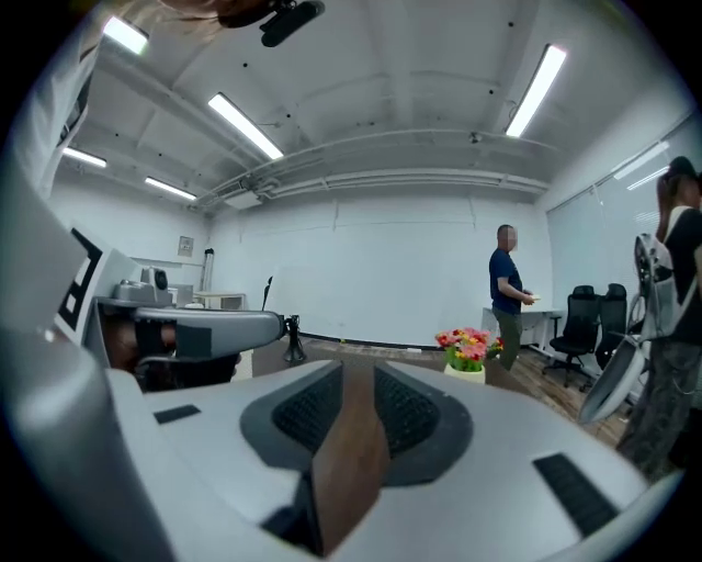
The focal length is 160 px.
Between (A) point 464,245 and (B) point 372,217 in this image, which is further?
(B) point 372,217

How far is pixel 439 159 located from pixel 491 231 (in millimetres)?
1533

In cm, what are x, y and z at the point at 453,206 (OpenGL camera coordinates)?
(162.1, 124.5, -247.5)

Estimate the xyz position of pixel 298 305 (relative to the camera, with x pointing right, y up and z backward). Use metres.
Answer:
(-0.204, -0.090, -0.536)

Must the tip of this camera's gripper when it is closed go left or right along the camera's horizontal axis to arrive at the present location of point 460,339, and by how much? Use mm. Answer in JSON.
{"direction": "right", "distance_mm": 284}

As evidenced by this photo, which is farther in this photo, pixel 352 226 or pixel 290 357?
pixel 352 226

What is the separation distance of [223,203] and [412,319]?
18.502ft

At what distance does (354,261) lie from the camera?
9.323 feet

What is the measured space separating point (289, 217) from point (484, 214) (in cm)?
377.0

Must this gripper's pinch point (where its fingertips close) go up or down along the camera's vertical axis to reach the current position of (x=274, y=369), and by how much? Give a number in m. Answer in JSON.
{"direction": "down", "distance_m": 0.263}

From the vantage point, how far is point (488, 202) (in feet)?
7.551

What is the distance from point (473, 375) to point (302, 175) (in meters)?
3.925

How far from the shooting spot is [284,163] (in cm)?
275.5

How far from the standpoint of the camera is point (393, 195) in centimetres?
275.0

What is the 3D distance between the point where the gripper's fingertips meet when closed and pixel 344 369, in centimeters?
51.4

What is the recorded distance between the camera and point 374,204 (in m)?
2.822

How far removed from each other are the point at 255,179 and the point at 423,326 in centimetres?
430.6

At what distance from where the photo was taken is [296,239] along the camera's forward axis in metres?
3.161

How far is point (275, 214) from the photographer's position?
3.354 meters

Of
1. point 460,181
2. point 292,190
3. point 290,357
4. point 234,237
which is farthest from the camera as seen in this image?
point 234,237

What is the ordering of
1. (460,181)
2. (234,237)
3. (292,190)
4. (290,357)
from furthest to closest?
(234,237)
(292,190)
(460,181)
(290,357)

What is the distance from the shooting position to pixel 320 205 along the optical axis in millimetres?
3088

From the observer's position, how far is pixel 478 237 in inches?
91.96

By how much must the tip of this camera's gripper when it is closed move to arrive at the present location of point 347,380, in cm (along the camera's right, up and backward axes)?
(-3.1, -26.6, -36.6)

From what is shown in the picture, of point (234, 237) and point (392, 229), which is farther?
point (234, 237)

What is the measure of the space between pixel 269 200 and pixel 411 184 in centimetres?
321.0

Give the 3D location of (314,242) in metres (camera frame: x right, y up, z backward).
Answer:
(-0.862, 0.717, -3.061)
